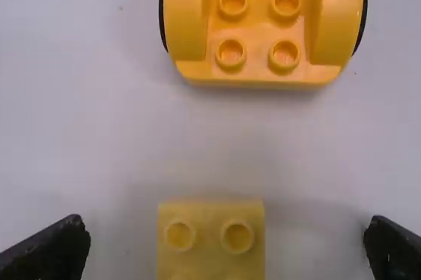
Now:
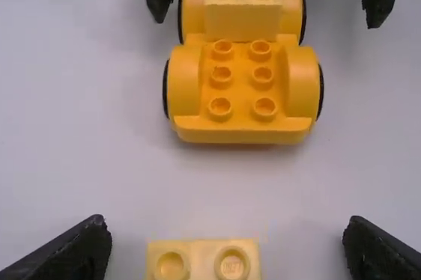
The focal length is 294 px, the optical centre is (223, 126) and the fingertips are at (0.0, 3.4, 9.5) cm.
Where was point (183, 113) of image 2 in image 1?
[185, 57]
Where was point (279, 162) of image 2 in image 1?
[297, 107]
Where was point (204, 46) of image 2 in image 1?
out of view
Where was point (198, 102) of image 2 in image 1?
[204, 43]
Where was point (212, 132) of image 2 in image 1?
[221, 81]
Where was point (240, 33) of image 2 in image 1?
out of view
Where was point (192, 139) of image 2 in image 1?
[196, 83]
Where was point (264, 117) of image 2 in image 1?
[284, 68]
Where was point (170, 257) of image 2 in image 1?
[178, 226]
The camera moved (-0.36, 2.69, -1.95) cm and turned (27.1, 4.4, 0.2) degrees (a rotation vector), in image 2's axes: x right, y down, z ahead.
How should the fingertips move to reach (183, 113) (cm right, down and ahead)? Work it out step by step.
Match in image 1: (185, 57)
Lens distortion: small
With the camera's turn undone = (185, 57) rotated by (-27.1, -4.4, -0.2) degrees = (161, 199)
Disparity in y = 199 - 113 = 86 px
Pixels from centre = 199 - 126 = 73 px
Depth = (focal length * move down - pixels from centre * move ahead) / disparity = (294 * 2.69 - 73 * (-1.95)) / 86 = (790.86 - (-142.35)) / 86 = 933.21 / 86 = 10.9 cm
Right of the camera = (x - centre x) * depth / focal length = (183 - 223) * 10.9 / 294 = -1.5 cm
Down from the camera = (y - centre y) * depth / focal length = (113 - 126) * 10.9 / 294 = -0.5 cm
Offset = (right, down, depth) - fingertips = (-1.5, -0.5, 10.9) - (0.0, 3.4, 9.5) = (-1.5, -3.9, 1.4) cm
If I closed now, would that point be between the fingertips? no
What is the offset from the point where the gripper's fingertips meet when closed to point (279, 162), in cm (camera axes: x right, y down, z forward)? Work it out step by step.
Match in image 1: (297, 107)
Lens distortion: small
With the camera's turn undone = (297, 107) rotated by (-27.1, -4.4, -0.2) degrees = (278, 252)
Disparity in y = 252 - 162 = 90 px
Pixels from centre = 252 - 126 = 126 px
Depth = (focal length * move down - pixels from centre * move ahead) / disparity = (294 * 2.69 - 126 * (-1.95)) / 90 = (790.86 - (-245.7)) / 90 = 1036.56 / 90 = 11.5 cm
Right of the camera = (x - centre x) * depth / focal length = (279 - 223) * 11.5 / 294 = 2.2 cm
Down from the camera = (y - centre y) * depth / focal length = (162 - 126) * 11.5 / 294 = 1.4 cm
Offset = (right, down, depth) - fingertips = (2.2, 1.4, 11.5) - (0.0, 3.4, 9.5) = (2.2, -2.0, 2.0) cm
If I closed now, would that point be between the fingertips? no
